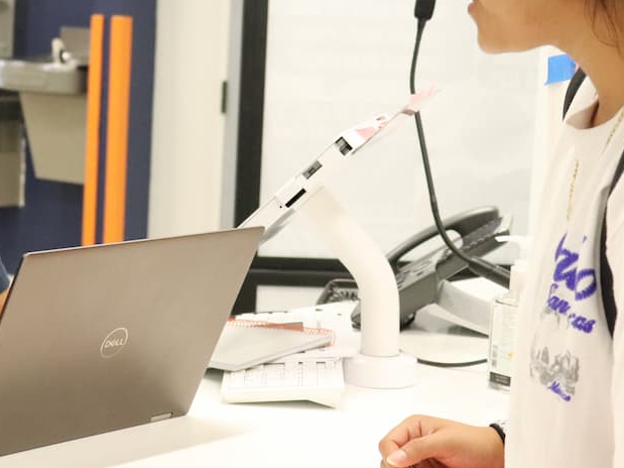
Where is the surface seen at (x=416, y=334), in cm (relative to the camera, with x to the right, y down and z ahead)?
(18, 18, 263)

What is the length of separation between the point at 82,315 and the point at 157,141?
360 centimetres

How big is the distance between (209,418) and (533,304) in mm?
764

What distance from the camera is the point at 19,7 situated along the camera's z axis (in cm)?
566

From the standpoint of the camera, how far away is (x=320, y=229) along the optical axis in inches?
85.4

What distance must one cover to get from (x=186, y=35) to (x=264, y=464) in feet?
11.4

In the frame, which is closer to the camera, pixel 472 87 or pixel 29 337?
pixel 29 337

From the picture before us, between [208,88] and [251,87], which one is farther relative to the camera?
[208,88]

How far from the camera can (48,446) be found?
1.77 meters

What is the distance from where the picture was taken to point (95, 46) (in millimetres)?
4987

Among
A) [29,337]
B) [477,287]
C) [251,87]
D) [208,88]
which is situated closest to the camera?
[29,337]

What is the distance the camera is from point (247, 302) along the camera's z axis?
142 inches

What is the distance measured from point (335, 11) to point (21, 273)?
2437 mm

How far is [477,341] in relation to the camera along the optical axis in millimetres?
2576

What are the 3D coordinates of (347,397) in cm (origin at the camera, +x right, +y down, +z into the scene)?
(5, 23, 213)

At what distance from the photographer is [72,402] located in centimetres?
174

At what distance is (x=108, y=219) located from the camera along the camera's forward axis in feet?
16.5

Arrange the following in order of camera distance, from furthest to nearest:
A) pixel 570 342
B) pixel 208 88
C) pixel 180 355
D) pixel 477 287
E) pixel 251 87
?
pixel 208 88 > pixel 251 87 > pixel 477 287 > pixel 180 355 > pixel 570 342

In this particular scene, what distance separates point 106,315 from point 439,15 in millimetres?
2419

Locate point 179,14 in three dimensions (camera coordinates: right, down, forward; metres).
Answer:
(-0.46, -0.77, 5.10)

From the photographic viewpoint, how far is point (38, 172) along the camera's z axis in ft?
17.8

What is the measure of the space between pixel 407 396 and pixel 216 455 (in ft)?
1.48

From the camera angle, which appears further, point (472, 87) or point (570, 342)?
point (472, 87)
